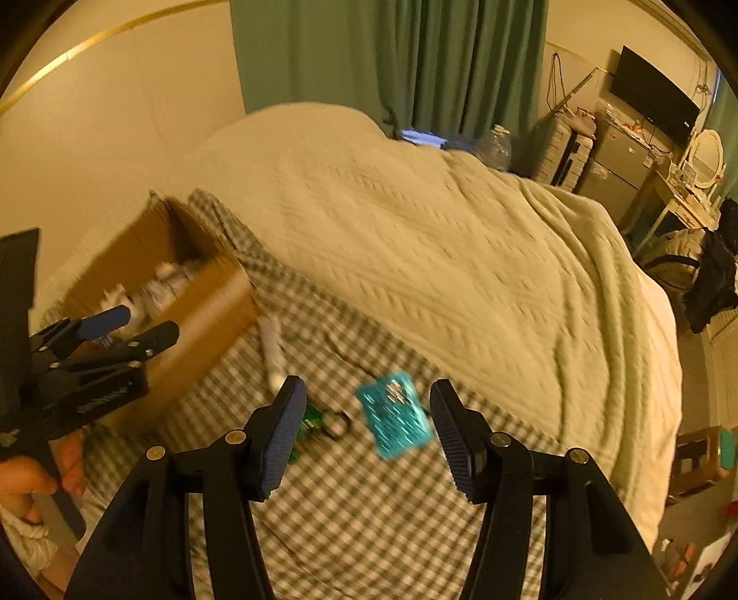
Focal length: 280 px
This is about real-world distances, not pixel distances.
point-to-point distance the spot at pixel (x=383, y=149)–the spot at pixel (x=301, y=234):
33.4 centimetres
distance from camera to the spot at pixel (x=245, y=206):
48.3 centimetres
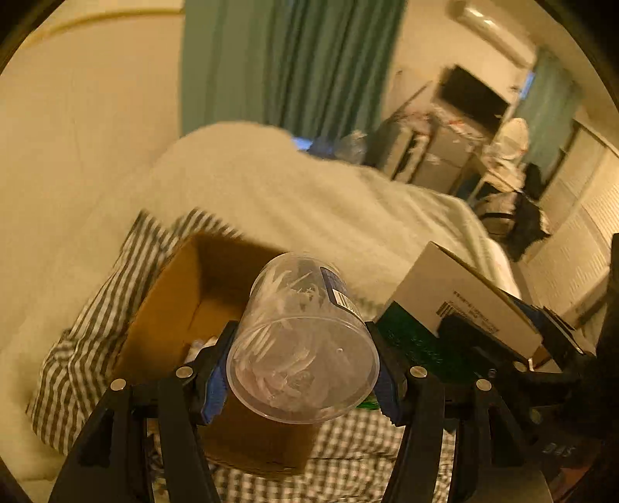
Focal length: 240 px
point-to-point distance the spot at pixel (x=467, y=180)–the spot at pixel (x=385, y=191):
183.1 centimetres
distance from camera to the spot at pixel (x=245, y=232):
47.9 centimetres
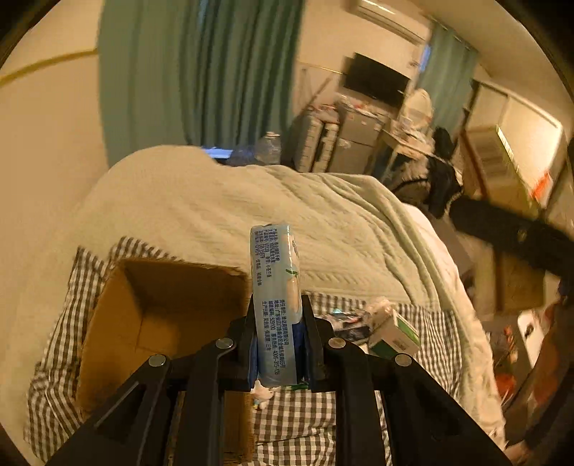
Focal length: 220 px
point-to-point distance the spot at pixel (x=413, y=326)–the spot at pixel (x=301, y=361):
53.1 centimetres
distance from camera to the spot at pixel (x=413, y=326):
46.4 centimetres
